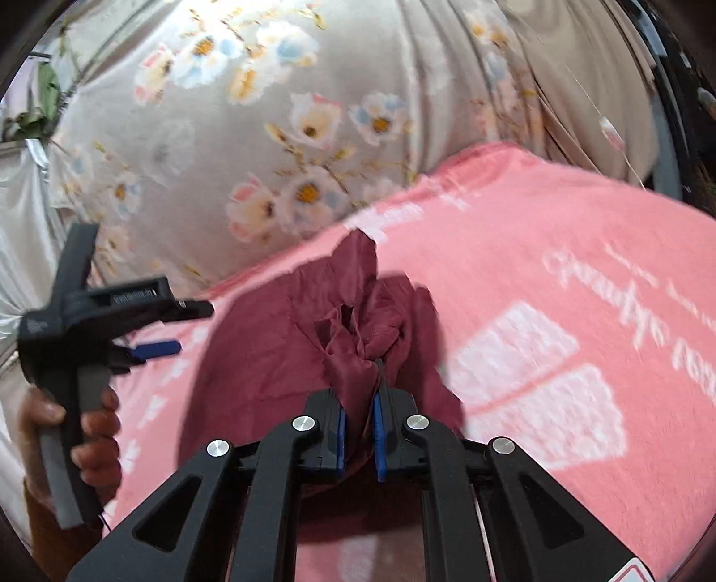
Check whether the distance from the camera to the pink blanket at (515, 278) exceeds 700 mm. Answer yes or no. no
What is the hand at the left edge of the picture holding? A black and grey hand-held device with a handle
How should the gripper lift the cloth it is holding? Keep a firm pinch on the gathered fabric and lift slowly so it doesn't slip or snag.
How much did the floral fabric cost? The photo can't show that.
